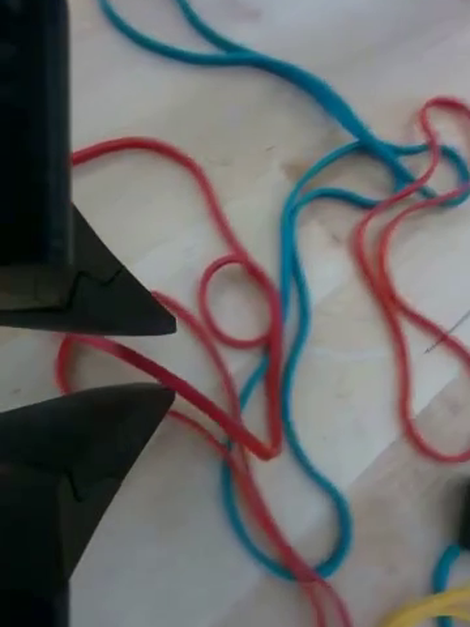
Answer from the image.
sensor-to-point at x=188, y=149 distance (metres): 0.135
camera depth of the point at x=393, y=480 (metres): 0.123
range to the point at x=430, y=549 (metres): 0.120
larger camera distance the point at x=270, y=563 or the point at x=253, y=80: point at x=253, y=80
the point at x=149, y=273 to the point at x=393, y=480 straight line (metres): 0.093
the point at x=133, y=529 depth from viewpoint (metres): 0.105
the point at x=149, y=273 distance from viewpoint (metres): 0.122
